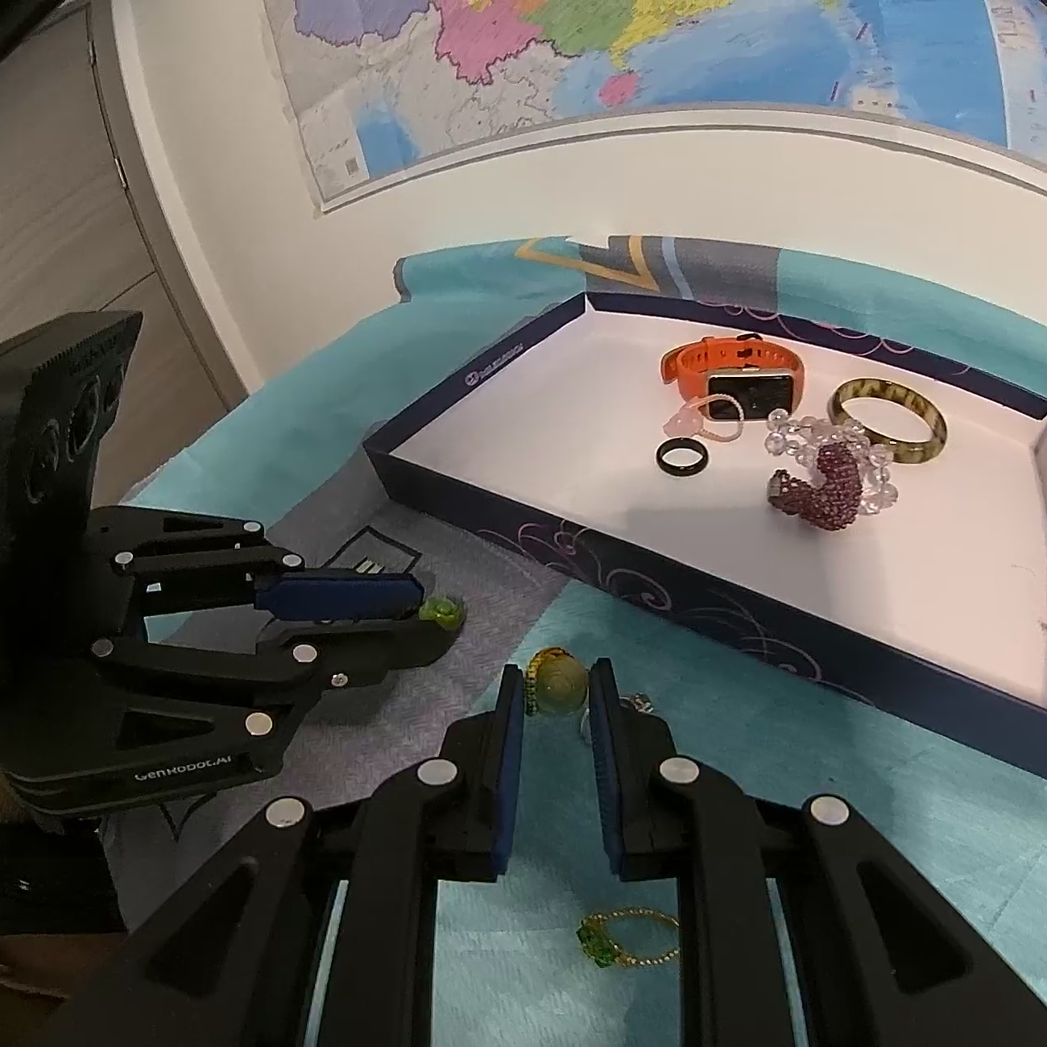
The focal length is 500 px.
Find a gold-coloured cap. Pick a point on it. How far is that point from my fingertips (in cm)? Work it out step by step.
Where the fingertips would meet: pixel (556, 693), depth ≈ 12.9 cm
Gold-coloured cap: pixel (556, 681), depth ≈ 12.2 cm
Ahead = object depth − fingertip depth = 12.2 − 12.9 = -0.7 cm
Right of the fingertips ≈ 0.0 cm
Down from the fingertips ≈ -0.5 cm
Distance = √(ahead² + right² + down²) = √((-0.7)² + 0.0² + (-0.5)²) = 0.9 cm
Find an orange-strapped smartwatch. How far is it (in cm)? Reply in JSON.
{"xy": [726, 374], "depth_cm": 19.7}
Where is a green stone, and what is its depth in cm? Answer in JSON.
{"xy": [622, 943], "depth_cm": 9.3}
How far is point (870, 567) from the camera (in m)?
0.147
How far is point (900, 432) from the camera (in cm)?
18.7
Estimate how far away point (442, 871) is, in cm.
6.7
